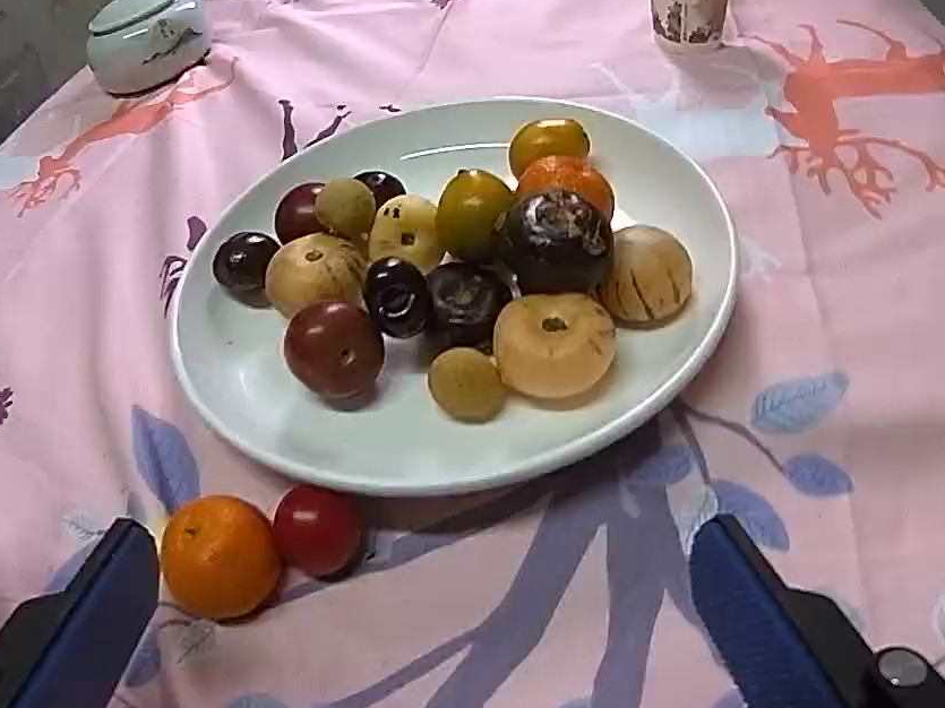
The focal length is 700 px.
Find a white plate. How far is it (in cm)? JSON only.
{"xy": [235, 374], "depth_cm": 30.4}
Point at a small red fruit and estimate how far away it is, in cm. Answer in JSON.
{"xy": [318, 527], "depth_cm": 22.8}
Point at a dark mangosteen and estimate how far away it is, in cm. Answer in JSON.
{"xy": [553, 240], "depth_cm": 25.7}
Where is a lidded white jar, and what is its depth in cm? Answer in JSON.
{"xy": [146, 37], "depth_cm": 59.5}
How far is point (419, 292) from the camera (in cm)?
26.9
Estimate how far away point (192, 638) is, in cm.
22.4
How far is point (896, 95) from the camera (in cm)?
35.1
